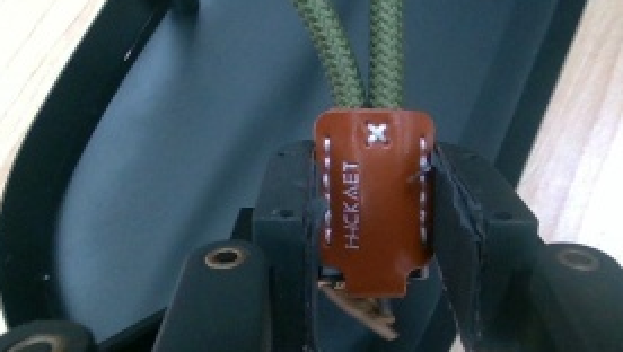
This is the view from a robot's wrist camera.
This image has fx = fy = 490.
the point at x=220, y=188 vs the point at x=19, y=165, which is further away The point at x=220, y=188
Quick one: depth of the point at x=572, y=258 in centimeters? 7.2 centimeters
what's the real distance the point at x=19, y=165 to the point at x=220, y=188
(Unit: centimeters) 6.6 centimeters
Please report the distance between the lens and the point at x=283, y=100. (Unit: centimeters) 20.0 centimeters
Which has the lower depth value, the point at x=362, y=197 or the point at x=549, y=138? The point at x=362, y=197
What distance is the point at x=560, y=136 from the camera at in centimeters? 20.4 centimeters
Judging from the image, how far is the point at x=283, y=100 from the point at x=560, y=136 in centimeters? 11.9 centimeters
